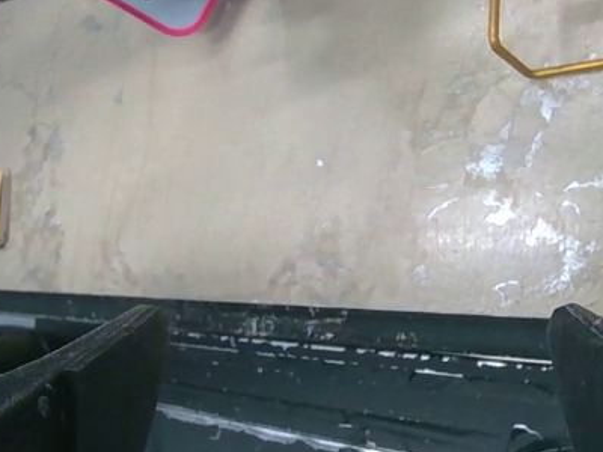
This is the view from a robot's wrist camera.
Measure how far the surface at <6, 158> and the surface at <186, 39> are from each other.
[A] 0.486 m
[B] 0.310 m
B
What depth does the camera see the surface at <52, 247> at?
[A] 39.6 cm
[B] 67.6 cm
B
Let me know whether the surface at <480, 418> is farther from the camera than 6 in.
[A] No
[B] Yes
B
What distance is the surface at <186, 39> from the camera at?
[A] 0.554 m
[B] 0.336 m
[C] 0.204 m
A
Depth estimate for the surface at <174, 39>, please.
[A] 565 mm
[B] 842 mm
A
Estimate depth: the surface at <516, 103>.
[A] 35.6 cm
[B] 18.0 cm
A
